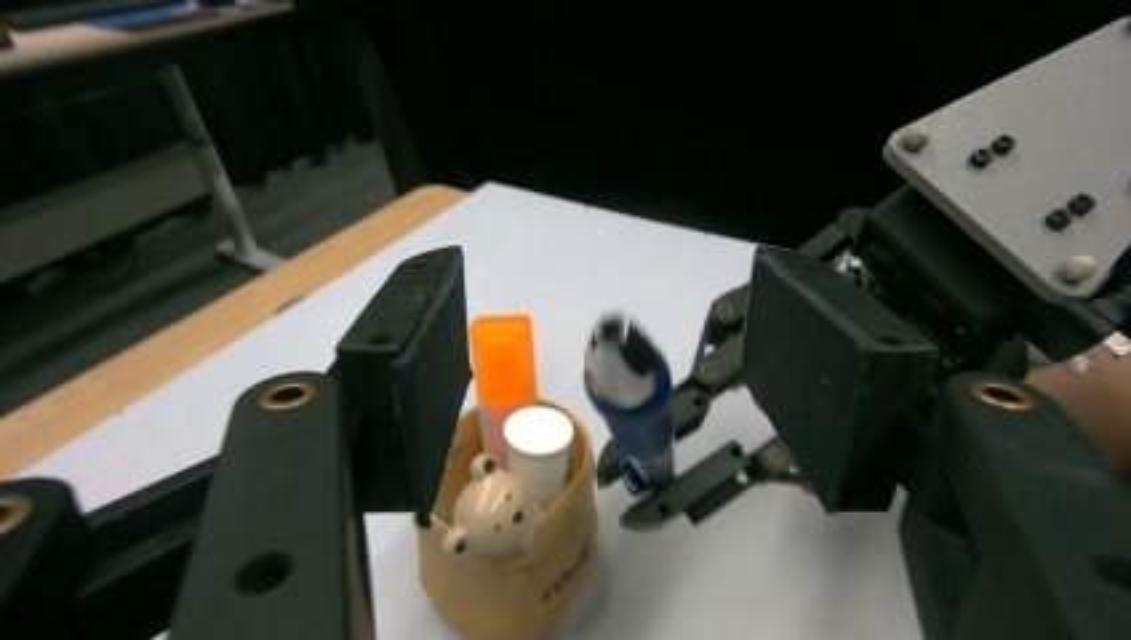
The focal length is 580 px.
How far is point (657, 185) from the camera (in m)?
1.072
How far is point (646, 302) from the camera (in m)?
0.448
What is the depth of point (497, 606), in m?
0.230
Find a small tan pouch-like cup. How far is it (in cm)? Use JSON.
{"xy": [500, 596], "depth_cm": 22.6}
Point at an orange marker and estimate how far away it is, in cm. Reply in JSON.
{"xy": [505, 369], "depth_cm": 24.0}
